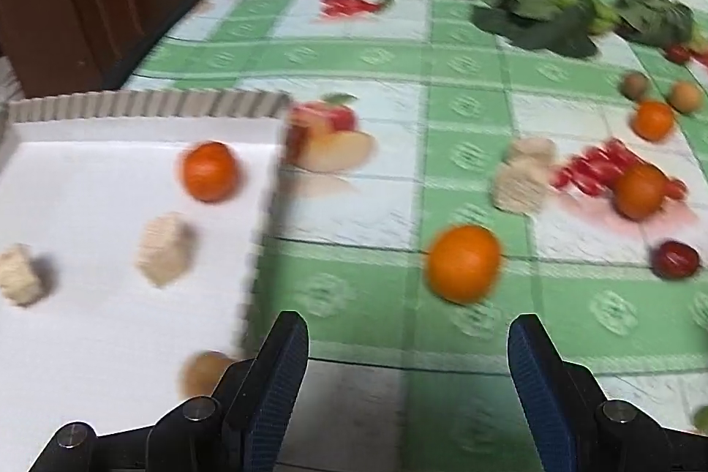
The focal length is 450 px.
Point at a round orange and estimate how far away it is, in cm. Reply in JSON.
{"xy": [462, 262], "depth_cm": 17.9}
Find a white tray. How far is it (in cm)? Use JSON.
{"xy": [23, 186], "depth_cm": 21.4}
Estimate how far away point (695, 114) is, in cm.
30.5
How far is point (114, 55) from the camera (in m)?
1.167
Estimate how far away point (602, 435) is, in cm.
7.1
